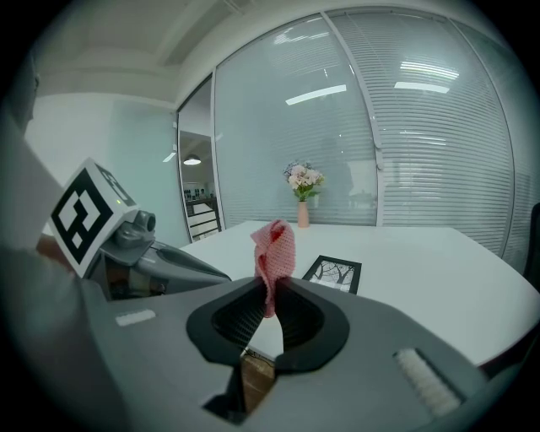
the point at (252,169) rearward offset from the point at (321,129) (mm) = 267
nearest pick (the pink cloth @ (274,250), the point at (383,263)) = pink cloth @ (274,250)
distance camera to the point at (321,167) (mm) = 599
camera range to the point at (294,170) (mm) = 514
